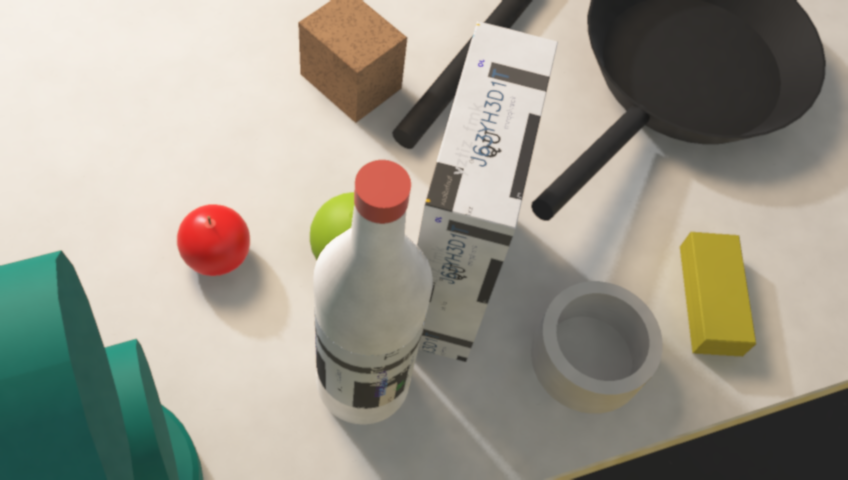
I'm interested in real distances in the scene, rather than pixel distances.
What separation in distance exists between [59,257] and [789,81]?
786 mm

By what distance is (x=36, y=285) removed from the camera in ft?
1.07

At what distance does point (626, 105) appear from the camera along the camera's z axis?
87.9 centimetres

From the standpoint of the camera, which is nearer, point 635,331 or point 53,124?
point 635,331

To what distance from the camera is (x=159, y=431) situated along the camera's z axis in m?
0.57

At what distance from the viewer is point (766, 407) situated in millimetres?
764

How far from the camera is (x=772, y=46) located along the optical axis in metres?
0.95

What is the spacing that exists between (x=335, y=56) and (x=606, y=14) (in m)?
0.30

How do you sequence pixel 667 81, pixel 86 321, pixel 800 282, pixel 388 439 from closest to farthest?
pixel 86 321 → pixel 388 439 → pixel 800 282 → pixel 667 81

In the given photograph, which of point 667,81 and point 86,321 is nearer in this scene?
point 86,321

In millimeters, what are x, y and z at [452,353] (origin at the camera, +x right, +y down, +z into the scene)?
(23, 93, 748)

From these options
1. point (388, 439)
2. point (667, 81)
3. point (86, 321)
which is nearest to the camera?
point (86, 321)

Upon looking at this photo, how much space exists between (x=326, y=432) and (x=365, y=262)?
24.0 cm

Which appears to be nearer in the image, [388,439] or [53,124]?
[388,439]

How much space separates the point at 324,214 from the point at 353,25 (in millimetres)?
192

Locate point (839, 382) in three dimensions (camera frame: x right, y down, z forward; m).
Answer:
(0.357, 0.122, 0.781)

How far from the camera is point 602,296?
751 mm

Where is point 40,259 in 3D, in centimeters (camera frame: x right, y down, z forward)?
(-14.6, 0.7, 34.6)

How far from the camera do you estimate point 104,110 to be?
0.84 metres

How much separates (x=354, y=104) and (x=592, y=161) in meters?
0.22

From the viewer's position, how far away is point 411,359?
2.112 ft

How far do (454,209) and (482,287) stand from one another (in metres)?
0.09

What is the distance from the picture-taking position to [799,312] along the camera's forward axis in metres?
0.81
